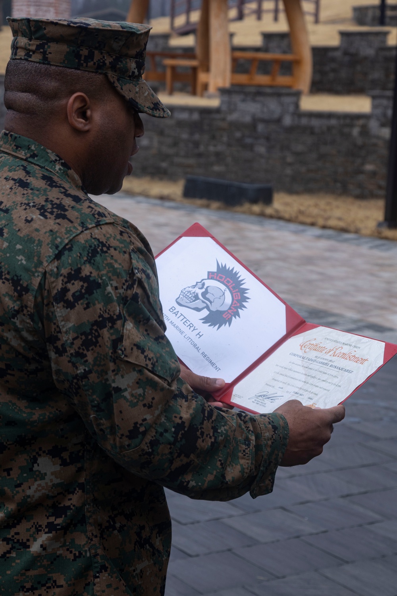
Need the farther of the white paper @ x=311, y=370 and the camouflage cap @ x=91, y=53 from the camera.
The white paper.
